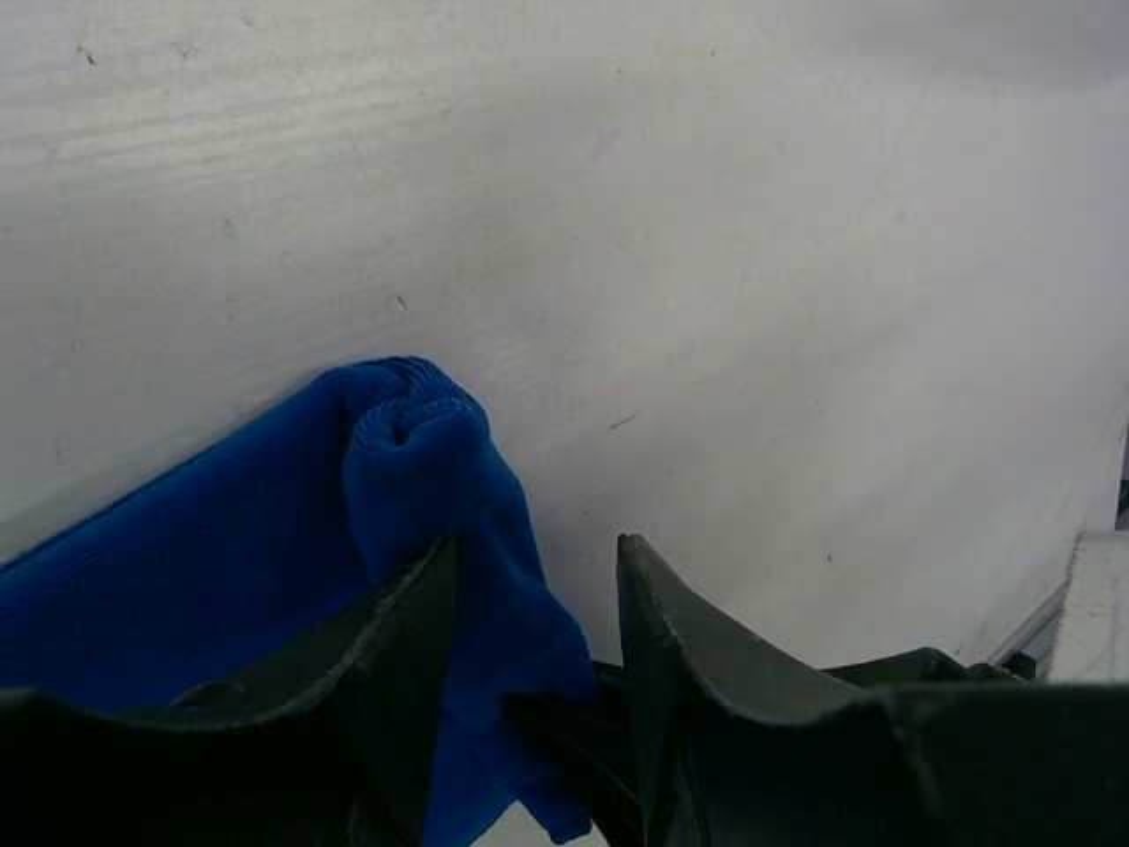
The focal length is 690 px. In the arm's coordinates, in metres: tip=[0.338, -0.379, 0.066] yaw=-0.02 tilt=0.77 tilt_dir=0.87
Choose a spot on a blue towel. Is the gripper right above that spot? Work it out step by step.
Blue towel: pixel (269, 533)
Going straight down, the gripper lands at: (500, 515)
Offset right in the image ≈ -0.048 m
Offset up in the image ≈ -0.004 m
Image right, in the arm's axes = (cos(yaw), sin(yaw)) = (cos(-0.02), sin(-0.02)) = (1.000, -0.020)
Image up, in the arm's axes = (-sin(yaw), cos(yaw)) = (0.020, 1.000)
Move = offset right * image right + offset up * image up = -0.048 * (1.000, -0.020) + (-0.004) * (0.020, 1.000) = (-0.048, -0.003) m
Target = tip + move = (0.338, -0.379) + (-0.048, -0.003) = (0.290, -0.382) m
Distance to move = sqrt((-0.048)^2 + (-0.003)^2) = 0.048 m
Lined up (within 0.02 m)? 0.048 >= 0.02, so no
